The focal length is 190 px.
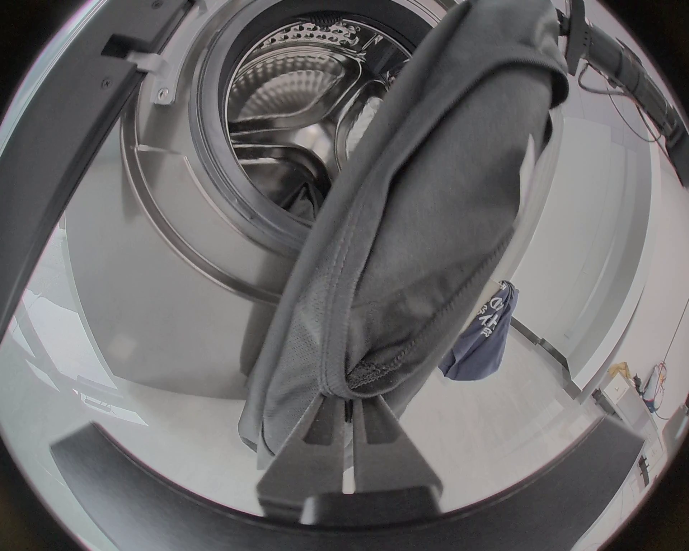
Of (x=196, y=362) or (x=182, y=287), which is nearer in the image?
(x=182, y=287)

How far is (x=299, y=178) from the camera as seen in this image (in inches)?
15.38

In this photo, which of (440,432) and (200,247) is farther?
(440,432)

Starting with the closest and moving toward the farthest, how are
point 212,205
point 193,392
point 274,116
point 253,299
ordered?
point 212,205
point 253,299
point 193,392
point 274,116

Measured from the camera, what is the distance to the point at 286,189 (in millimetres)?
391

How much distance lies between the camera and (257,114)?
0.296 meters

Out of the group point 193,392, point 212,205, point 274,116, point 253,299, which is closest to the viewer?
point 212,205

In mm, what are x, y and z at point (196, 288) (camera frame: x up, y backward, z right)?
(-13, -150, -142)

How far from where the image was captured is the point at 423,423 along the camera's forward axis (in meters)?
0.352

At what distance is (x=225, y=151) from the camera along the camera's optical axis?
0.117 m

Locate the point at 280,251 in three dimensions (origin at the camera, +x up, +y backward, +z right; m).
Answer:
(0.023, -0.172, -0.061)

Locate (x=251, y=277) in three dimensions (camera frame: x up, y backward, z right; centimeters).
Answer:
(-0.2, -17.2, -9.2)

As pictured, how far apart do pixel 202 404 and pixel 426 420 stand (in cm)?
48.1

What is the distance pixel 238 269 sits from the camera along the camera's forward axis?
6.46 inches

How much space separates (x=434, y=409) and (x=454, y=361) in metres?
0.158

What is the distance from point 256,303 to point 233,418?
0.764ft

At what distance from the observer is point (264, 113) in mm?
299

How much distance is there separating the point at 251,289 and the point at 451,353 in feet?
1.872

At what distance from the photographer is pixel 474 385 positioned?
0.541 m

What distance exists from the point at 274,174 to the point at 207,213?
0.296m

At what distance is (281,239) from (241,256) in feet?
0.135

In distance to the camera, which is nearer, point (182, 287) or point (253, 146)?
point (182, 287)

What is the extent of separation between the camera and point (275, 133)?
326 millimetres
